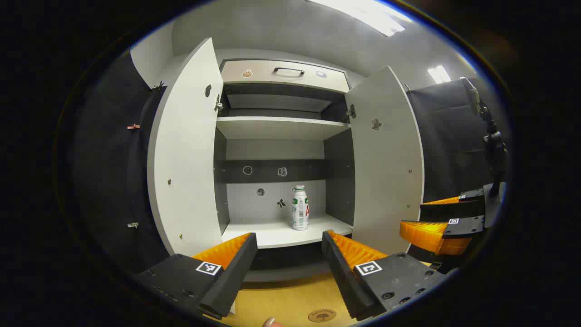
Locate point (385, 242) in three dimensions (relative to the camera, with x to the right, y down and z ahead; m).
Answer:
(0.287, 0.261, 0.308)

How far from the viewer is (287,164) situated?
720 millimetres

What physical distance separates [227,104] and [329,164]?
1.979 ft

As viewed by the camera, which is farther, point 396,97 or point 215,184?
point 215,184

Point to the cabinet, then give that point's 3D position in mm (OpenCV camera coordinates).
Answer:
(282, 72), at (-29, -415, 465)

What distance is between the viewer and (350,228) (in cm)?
49.8

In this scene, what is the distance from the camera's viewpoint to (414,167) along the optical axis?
25.2cm

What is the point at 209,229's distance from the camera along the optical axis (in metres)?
0.30

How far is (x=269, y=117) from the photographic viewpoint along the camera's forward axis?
0.46 meters

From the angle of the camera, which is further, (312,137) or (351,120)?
(312,137)

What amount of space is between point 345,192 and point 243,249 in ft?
1.79

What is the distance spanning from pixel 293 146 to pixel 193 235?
2.064 ft

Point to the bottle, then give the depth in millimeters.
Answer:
(300,207), 532 millimeters

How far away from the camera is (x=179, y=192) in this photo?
0.20 metres

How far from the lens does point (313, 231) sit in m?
0.51

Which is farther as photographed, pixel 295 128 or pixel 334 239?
pixel 295 128

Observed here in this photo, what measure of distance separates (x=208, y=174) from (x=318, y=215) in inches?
23.97

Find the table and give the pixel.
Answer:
(291, 300)

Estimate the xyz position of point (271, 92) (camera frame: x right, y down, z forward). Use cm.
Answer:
(-7.5, -34.9, 54.1)

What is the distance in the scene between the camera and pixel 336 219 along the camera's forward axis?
635 mm
